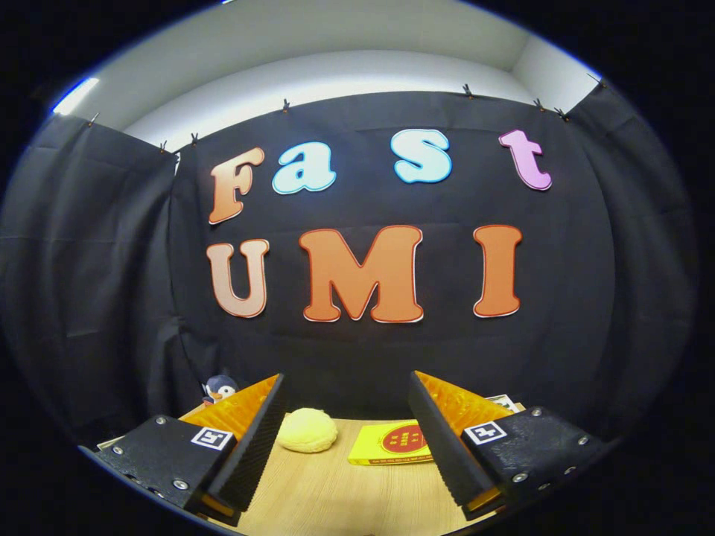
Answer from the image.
Euclidean the small penguin toy @ x=220, y=388–the flat yellow packet @ x=390, y=444:
50.1cm
the pale yellow bun @ x=307, y=430 to point x=270, y=163 dist:
106.3cm
viewer distance to the small penguin toy @ x=220, y=388:
54.5cm
distance from camera to point x=278, y=325:
79.7cm
